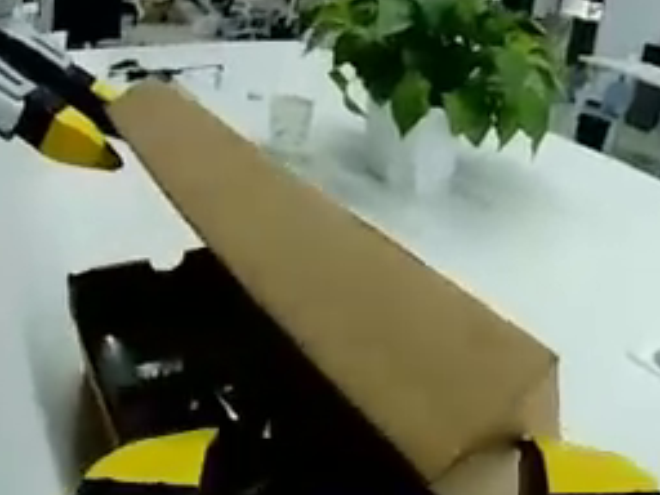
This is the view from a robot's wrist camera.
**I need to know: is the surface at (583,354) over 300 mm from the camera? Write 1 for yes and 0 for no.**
1

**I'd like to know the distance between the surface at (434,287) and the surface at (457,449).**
48 mm

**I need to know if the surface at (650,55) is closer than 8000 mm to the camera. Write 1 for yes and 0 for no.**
1

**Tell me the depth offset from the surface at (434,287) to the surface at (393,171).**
623 mm

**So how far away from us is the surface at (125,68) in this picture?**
1237 mm

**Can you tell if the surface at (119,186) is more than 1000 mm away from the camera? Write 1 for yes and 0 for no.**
0

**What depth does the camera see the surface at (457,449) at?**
107 mm

